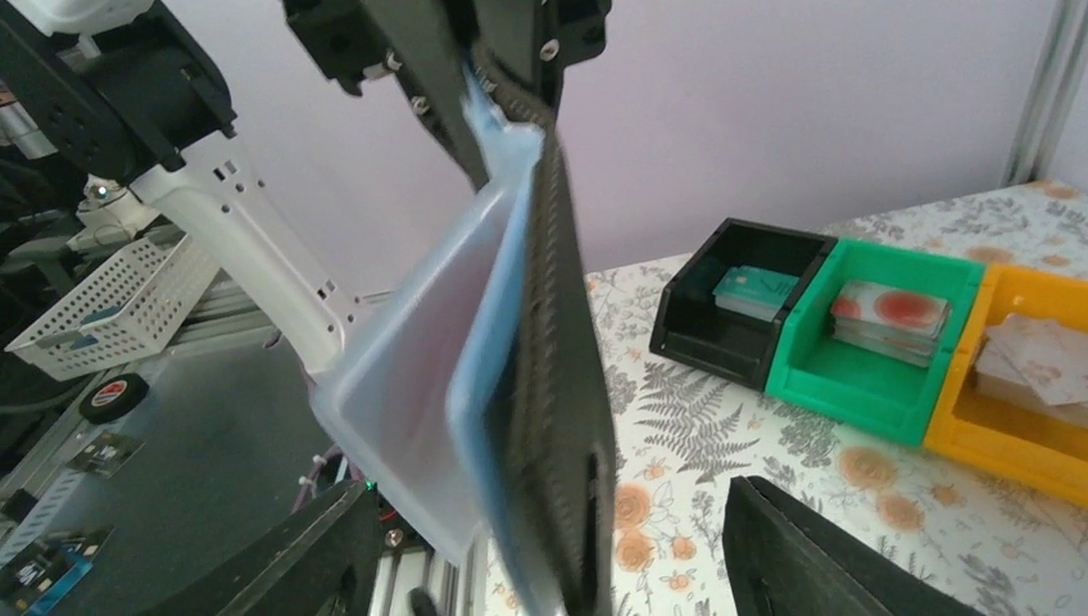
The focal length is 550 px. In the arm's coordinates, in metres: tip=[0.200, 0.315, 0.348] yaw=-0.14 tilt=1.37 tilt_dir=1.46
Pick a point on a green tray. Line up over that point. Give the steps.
Green tray: pixel (848, 397)
Where the gripper would land: (557, 508)
Gap right in the image ~ 0.186 m
Gap up in the image ~ 0.263 m
Image right, in the arm's axes = (cos(yaw), sin(yaw)) = (cos(-0.14), sin(-0.14)) = (0.990, -0.140)
Image up, in the arm's axes = (-sin(yaw), cos(yaw)) = (0.140, 0.990)
Move = gap right * image right + gap up * image up = 0.186 * (0.990, -0.140) + 0.263 * (0.140, 0.990) = (0.221, 0.234) m
Goal = tip + move = (0.200, 0.315) + (0.221, 0.234) = (0.421, 0.549) m
Distance to move = sqrt(0.221**2 + 0.234**2) = 0.322 m
Lined up to begin with (within 0.02 m)? 0.322 >= 0.02, so no
